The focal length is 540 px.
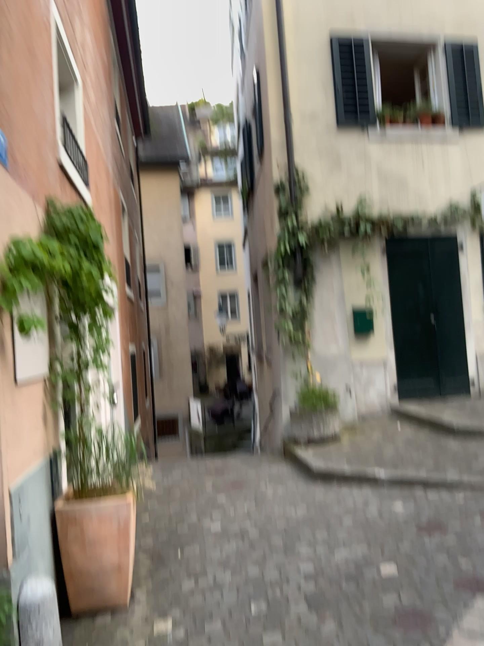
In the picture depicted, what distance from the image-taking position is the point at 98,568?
3008mm

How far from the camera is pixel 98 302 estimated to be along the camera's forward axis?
3365 millimetres

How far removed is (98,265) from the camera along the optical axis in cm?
338

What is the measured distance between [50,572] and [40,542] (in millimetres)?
329

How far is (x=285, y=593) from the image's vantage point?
288 centimetres

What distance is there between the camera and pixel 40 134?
11.1ft

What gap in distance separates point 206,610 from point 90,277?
1969 mm

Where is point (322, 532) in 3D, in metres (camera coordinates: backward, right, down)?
(-3.62, 0.53, 1.41)

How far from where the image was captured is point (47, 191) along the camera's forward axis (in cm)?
343

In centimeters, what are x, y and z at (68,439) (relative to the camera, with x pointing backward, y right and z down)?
(-317, -102, 69)

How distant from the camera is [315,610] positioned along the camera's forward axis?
266 centimetres

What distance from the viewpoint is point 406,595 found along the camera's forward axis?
2.69 m

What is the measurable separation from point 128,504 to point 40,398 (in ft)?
2.63

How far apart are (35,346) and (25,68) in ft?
5.67

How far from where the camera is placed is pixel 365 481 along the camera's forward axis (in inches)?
182

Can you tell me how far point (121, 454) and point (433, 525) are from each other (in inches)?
80.1

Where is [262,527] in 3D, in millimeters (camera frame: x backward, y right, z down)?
(-3885, 138, 1479)
